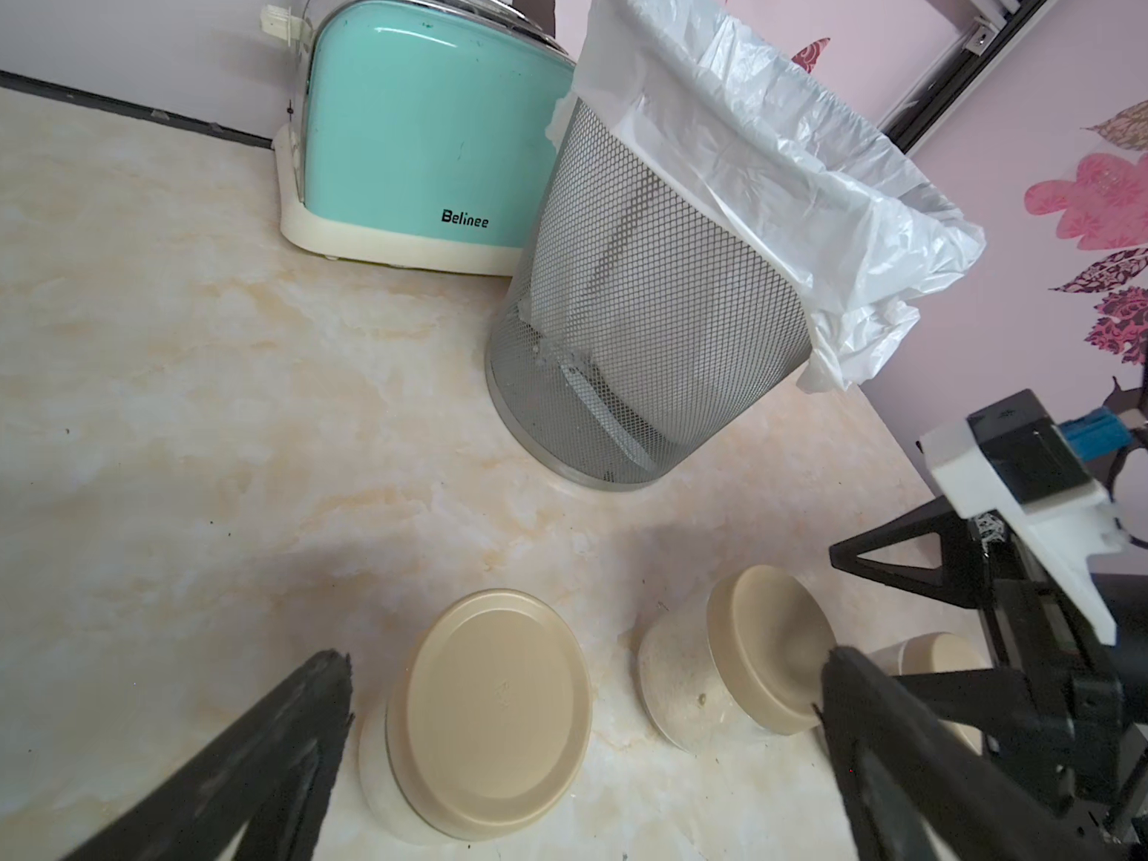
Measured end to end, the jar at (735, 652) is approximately 12.7 centimetres.
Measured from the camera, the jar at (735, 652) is 26.9 centimetres away.
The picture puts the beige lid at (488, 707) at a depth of 19.5 centimetres.
